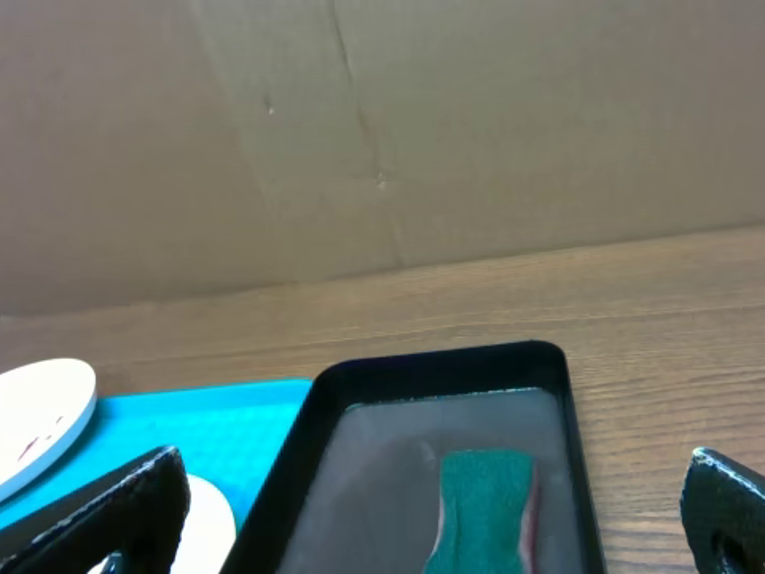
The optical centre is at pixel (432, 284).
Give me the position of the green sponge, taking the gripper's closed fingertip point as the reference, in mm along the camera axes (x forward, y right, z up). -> (192, 31, -72)
